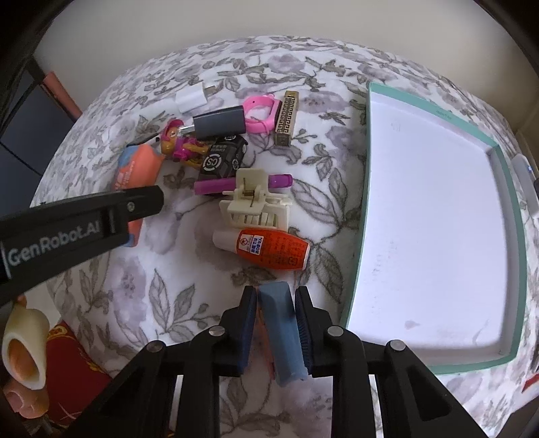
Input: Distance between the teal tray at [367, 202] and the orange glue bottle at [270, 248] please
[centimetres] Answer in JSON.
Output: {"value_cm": 8}
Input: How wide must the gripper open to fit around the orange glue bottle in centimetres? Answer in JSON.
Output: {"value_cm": 3}
